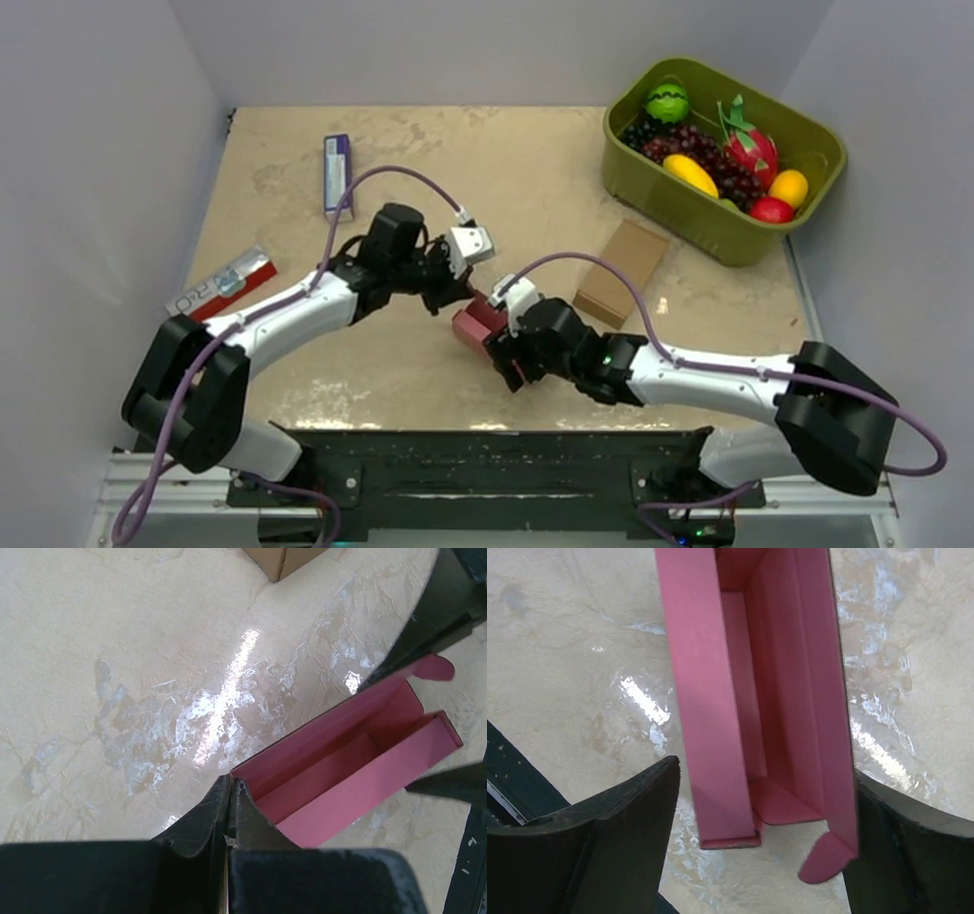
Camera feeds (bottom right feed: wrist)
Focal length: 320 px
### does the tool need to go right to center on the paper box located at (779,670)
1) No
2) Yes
2

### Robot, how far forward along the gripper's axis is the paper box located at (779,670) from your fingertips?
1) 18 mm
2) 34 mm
2

